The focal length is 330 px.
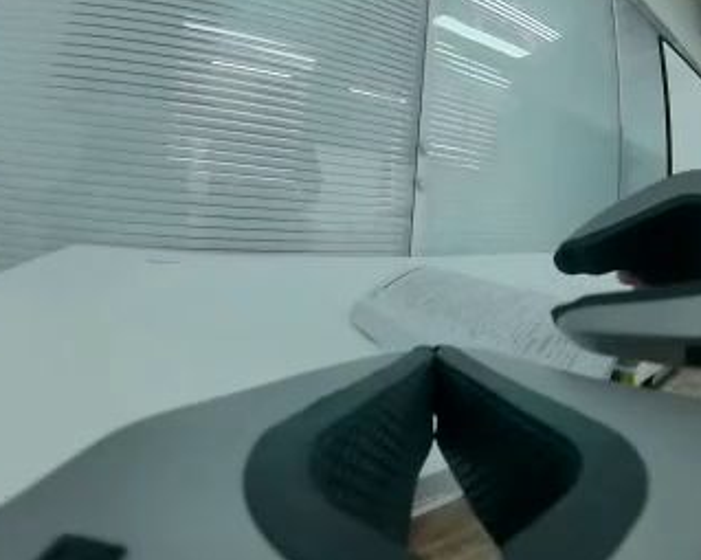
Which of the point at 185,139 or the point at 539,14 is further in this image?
the point at 539,14

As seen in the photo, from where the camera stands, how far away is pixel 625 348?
0.111m

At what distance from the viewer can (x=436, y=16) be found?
0.681m

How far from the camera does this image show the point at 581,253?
148 millimetres

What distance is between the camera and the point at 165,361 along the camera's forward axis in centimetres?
27.7

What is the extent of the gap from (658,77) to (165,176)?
228.0 centimetres

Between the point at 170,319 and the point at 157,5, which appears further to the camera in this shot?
the point at 157,5

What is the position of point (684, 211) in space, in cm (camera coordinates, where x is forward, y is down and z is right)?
(11.3, -2.3, 16.5)

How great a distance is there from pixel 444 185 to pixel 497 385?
819mm

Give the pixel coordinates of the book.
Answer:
[471,319]

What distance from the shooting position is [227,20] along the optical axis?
1.848 ft

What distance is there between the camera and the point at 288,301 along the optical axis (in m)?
0.450

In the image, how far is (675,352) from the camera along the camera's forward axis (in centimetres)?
9.3

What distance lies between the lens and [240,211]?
0.688 m

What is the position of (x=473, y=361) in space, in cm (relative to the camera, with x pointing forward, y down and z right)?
(10.2, 2.7, 3.7)

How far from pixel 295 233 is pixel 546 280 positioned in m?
0.541

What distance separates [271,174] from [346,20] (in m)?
0.411

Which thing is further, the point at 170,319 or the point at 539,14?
the point at 539,14
